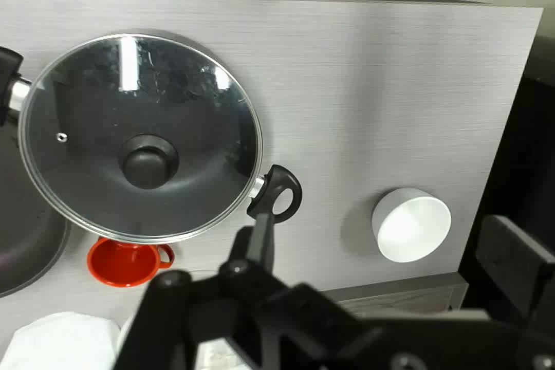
Measured from the camera, the farther of the table at (315, 92) and the lid at (93, 102) is the table.
In reality, the lid at (93, 102) is 254 millimeters wide.
Taking depth into account, the lid at (93, 102) and the table at (315, 92) are 289 millimeters apart.
